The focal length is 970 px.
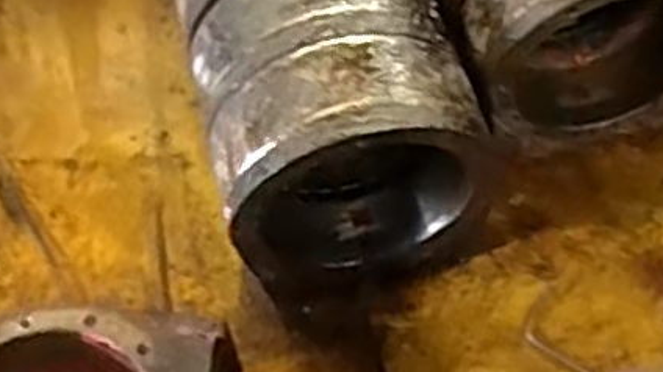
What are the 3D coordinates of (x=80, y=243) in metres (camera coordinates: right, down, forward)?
(-0.234, 0.053, 0.925)

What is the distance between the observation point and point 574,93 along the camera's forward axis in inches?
36.75

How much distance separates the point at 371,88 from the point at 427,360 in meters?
0.265

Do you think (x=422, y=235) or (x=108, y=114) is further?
(x=108, y=114)

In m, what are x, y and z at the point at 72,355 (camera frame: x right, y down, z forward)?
(-0.215, 0.141, 0.827)

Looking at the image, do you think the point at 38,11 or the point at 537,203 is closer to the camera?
the point at 537,203

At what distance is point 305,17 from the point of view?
74.9cm

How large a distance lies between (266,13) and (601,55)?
1.156 feet

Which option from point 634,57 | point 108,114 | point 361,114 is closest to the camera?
point 361,114

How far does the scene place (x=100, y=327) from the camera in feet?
2.548

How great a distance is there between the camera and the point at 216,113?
783 mm

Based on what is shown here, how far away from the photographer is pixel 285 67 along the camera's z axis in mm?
730

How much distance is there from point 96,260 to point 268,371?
0.649 ft

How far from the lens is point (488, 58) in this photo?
819 mm

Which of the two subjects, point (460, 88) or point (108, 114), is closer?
point (460, 88)

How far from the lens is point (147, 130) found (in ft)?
3.226

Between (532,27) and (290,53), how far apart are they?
201mm

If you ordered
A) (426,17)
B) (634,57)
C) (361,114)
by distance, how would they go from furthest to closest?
(634,57) → (426,17) → (361,114)

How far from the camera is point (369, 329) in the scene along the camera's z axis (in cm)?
86.1

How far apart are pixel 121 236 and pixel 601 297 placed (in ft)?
1.481

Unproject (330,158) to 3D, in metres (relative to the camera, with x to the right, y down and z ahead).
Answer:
(0.000, -0.025, 0.873)

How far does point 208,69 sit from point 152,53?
0.830 feet

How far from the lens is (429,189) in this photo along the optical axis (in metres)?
0.884
